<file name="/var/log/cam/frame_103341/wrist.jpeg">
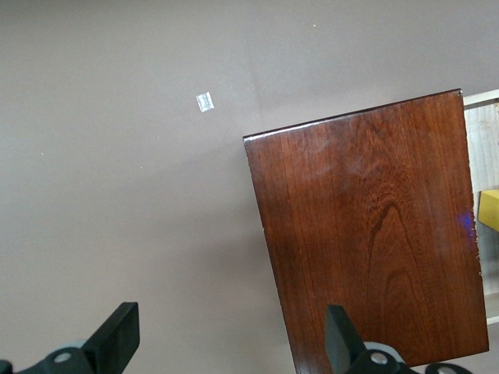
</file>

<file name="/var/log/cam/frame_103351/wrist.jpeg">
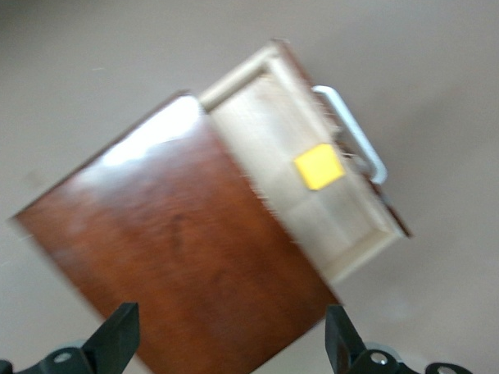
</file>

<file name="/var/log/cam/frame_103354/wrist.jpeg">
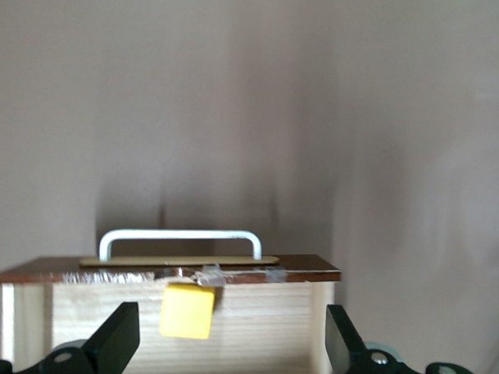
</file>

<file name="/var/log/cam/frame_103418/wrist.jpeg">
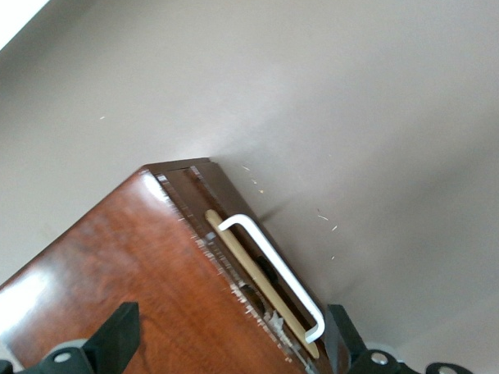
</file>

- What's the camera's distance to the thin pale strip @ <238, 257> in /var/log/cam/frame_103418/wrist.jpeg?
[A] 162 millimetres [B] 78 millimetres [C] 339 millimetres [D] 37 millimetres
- [C] 339 millimetres
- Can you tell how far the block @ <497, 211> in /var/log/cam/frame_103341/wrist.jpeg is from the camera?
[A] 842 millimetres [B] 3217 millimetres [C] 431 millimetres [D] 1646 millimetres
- [C] 431 millimetres
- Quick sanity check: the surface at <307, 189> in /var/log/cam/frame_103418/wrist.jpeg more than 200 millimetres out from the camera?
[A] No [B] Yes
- [B] Yes
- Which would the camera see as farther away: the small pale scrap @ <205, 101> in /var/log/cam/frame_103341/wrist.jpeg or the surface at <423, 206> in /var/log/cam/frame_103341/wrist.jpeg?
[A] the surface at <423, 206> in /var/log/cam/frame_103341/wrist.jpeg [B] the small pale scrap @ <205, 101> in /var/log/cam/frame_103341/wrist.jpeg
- [B] the small pale scrap @ <205, 101> in /var/log/cam/frame_103341/wrist.jpeg
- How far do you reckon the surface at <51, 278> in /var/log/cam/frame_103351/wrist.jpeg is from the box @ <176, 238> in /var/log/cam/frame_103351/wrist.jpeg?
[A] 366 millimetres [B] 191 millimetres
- [A] 366 millimetres
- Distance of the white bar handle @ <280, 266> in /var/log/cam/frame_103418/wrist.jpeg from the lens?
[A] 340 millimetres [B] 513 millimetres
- [A] 340 millimetres
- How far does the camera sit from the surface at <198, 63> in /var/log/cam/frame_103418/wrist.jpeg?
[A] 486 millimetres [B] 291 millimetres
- [A] 486 millimetres
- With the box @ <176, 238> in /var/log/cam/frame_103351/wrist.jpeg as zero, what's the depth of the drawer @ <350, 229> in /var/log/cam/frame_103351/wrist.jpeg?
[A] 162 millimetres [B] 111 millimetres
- [B] 111 millimetres
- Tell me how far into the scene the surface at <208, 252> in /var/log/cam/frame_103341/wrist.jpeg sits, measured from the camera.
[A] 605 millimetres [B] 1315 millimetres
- [A] 605 millimetres
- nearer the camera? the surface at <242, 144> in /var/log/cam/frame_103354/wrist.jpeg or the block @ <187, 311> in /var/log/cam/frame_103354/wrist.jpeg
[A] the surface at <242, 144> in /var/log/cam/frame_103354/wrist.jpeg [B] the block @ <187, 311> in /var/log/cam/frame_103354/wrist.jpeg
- [B] the block @ <187, 311> in /var/log/cam/frame_103354/wrist.jpeg
